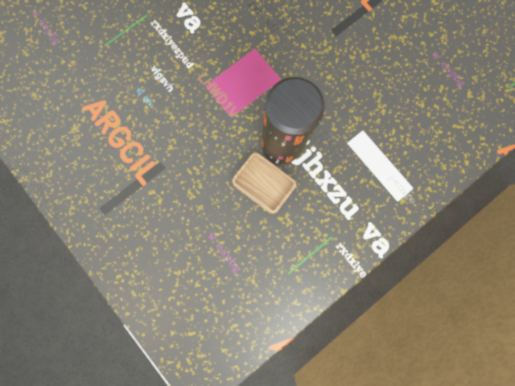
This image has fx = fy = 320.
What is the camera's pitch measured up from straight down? 7°
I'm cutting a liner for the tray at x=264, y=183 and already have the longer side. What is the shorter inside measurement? 43 mm
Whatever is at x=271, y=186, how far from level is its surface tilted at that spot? 0°
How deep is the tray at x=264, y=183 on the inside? 11 mm
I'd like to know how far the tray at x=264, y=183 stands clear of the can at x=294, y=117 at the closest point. 4 mm
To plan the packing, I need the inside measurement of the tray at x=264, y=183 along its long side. 61 mm
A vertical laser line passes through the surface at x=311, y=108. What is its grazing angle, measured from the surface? 90°
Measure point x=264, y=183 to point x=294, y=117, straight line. 138 mm
